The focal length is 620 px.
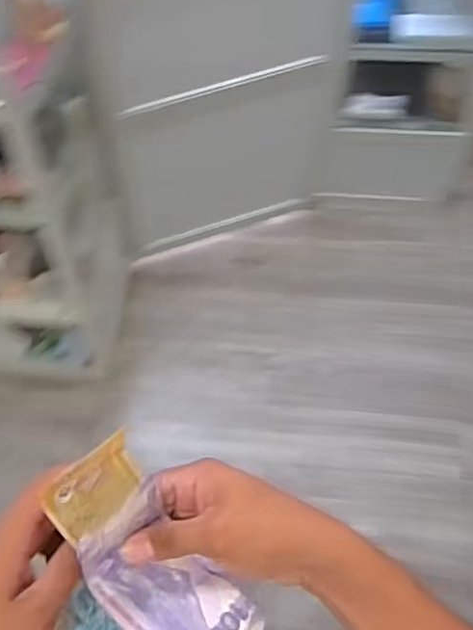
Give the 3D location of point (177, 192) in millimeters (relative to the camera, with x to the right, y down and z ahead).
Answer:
(-161, -330, 1631)

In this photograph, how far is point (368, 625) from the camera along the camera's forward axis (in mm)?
405

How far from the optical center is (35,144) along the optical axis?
96.0 cm

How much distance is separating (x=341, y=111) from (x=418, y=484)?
0.947m

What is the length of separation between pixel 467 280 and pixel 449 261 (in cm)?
8.3

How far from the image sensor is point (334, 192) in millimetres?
1774

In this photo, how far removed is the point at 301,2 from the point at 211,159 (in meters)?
0.430

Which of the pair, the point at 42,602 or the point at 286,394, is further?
the point at 286,394

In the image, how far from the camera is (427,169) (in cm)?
175.8

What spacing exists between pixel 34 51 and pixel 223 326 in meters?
0.926

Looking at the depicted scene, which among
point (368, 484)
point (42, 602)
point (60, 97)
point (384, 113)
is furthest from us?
point (384, 113)

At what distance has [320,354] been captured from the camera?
161.8 centimetres

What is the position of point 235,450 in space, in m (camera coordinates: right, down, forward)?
(-0.007, 0.342, 1.583)

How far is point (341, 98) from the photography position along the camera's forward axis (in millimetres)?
1618

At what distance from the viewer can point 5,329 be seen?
1.569 meters

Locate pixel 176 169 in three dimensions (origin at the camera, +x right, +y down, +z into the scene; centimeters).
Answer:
(-16.0, -38.4, 159.8)

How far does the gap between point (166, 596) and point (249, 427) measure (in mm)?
1205

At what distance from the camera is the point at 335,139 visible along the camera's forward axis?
169.4 cm

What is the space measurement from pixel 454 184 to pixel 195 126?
2.466 ft

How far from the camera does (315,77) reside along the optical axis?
1553 millimetres

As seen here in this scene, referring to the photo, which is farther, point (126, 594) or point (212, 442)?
point (212, 442)

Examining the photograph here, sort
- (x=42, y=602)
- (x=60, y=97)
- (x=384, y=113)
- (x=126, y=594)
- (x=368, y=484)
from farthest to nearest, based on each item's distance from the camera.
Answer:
(x=384, y=113) → (x=368, y=484) → (x=60, y=97) → (x=126, y=594) → (x=42, y=602)

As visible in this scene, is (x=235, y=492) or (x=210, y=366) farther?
(x=210, y=366)
